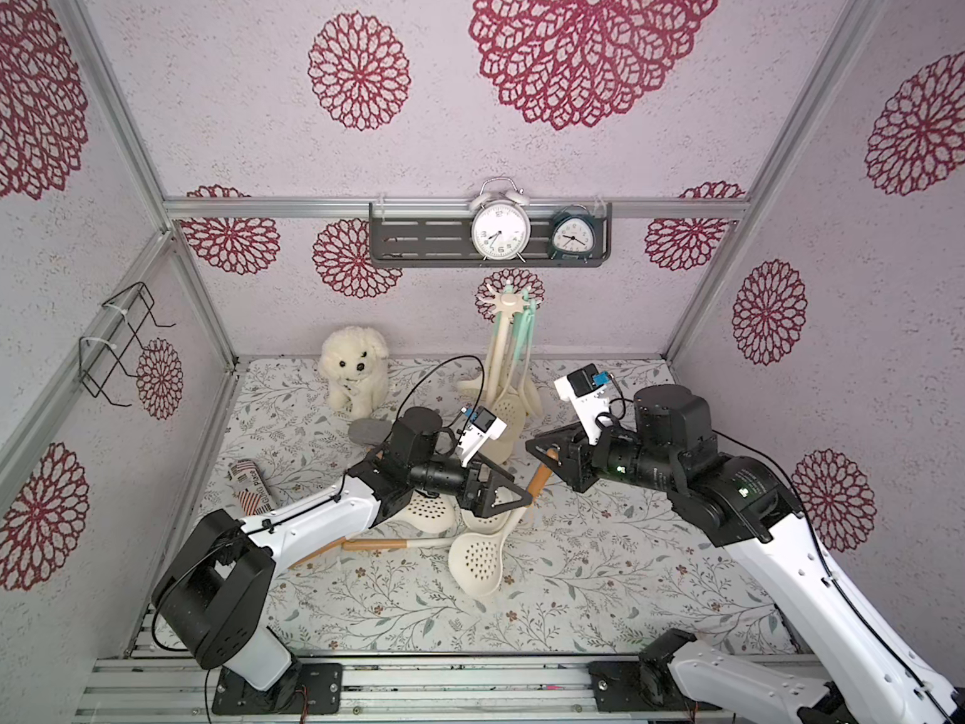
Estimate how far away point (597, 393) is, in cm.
55.6
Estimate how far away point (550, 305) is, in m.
1.17
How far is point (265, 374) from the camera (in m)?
1.21
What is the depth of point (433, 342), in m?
1.26
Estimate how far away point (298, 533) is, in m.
0.50
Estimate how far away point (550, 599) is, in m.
0.85
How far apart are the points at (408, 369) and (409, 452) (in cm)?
60.3
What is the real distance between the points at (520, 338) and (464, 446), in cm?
20.8
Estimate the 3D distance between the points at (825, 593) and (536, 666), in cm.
50.3
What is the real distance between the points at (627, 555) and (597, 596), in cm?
10.9
